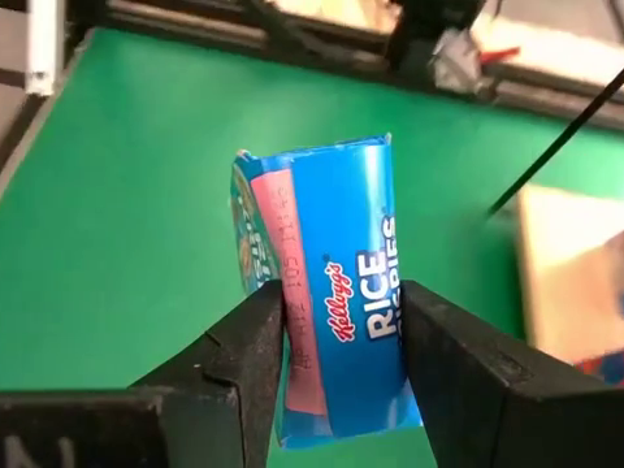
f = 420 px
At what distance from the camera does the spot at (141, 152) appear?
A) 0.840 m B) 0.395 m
B)
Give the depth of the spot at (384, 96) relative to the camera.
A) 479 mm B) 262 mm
A)
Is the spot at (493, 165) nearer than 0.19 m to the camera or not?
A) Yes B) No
B)
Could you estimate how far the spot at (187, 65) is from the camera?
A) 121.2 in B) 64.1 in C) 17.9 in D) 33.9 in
C)
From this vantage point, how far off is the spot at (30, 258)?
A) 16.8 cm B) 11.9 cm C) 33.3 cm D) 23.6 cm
C)
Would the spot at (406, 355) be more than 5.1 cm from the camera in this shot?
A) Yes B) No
A)
